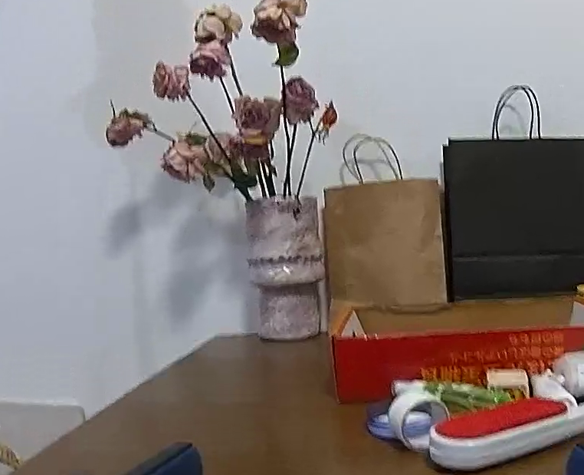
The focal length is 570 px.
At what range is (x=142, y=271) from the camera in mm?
1140

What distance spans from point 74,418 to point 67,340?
0.175 meters

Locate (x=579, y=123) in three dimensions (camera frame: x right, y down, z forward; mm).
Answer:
(533, -230, 973)

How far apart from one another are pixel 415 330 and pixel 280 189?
1.360 feet

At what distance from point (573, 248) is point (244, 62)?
703 mm

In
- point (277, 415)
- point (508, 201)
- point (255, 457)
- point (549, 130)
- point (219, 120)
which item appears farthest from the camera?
point (219, 120)

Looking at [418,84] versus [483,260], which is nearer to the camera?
[483,260]

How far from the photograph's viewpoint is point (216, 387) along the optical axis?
0.684m

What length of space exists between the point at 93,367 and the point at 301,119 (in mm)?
693

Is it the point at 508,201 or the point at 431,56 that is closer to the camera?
the point at 508,201

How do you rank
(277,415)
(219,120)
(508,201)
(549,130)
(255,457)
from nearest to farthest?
1. (255,457)
2. (277,415)
3. (508,201)
4. (549,130)
5. (219,120)

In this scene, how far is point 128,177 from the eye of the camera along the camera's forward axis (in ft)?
3.754

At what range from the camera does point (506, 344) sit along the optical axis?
0.544 metres

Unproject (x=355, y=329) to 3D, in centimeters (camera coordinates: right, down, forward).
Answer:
(8.0, 11.7, 72.2)

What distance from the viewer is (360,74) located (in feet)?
3.452

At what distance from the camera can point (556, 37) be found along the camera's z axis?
97.9cm

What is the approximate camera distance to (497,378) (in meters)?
0.504

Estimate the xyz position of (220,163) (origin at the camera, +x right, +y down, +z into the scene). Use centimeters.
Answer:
(-12.3, -12.5, 96.6)

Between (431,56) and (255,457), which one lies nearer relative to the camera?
(255,457)

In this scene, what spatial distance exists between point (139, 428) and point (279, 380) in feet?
0.700

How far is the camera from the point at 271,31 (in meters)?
0.767

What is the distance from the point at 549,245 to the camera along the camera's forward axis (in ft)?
2.880

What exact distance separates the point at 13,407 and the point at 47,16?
0.900 meters
